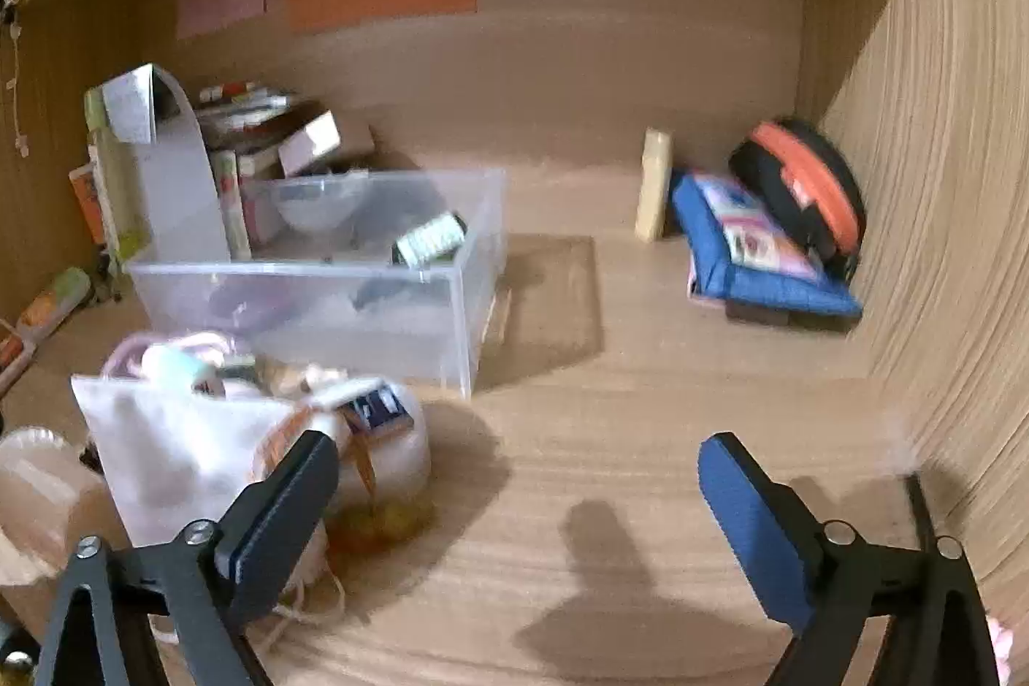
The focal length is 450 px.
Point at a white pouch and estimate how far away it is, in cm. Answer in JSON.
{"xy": [174, 450], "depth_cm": 11.9}
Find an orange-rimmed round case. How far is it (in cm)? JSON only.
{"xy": [802, 194], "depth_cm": 25.6}
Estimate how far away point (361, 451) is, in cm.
16.7
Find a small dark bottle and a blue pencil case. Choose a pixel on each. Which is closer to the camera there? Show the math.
Small dark bottle: pixel (431, 238), depth: about 29.2 cm
Blue pencil case: pixel (758, 260), depth: about 26.4 cm
Comparison: 26.4 < 29.2
Closer to the camera: blue pencil case
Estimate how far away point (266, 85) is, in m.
0.403
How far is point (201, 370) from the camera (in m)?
0.194
